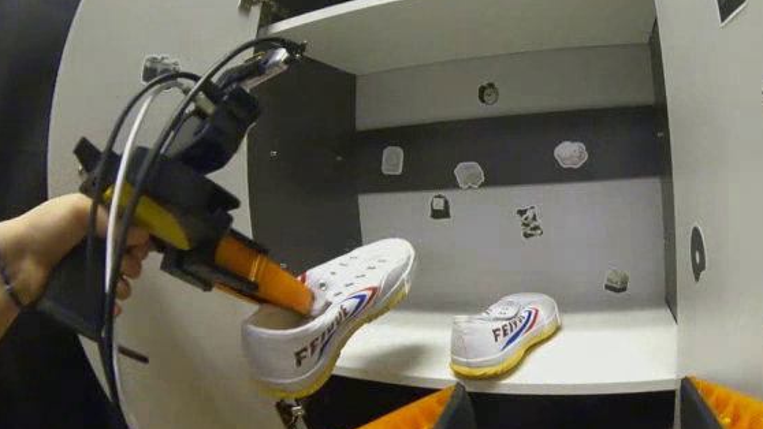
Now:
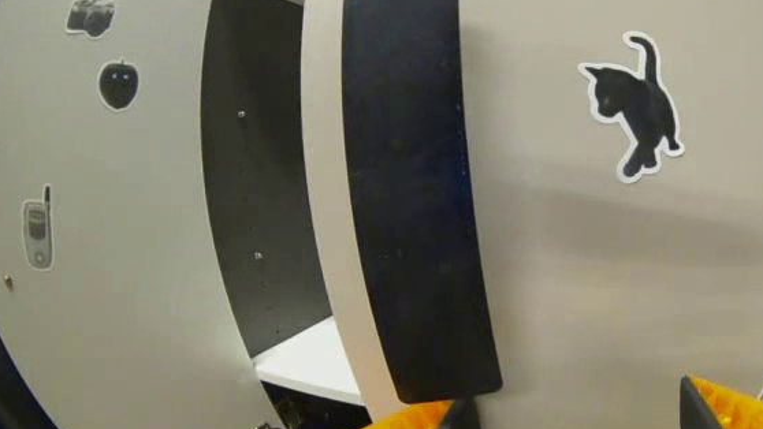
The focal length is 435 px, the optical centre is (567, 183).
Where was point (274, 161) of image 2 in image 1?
[298, 191]
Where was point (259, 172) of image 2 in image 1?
[287, 200]
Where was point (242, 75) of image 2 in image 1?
[276, 122]
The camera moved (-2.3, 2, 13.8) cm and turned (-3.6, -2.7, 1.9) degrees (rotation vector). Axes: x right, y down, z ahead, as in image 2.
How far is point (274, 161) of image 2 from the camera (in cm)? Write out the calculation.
Same point in image 1: (298, 191)
Lens distortion: too large to triangulate
Depth ≈ 41.3 cm
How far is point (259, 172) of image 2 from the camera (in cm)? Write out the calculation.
Same point in image 1: (287, 200)
Lens distortion: too large to triangulate
Depth ≈ 38.8 cm
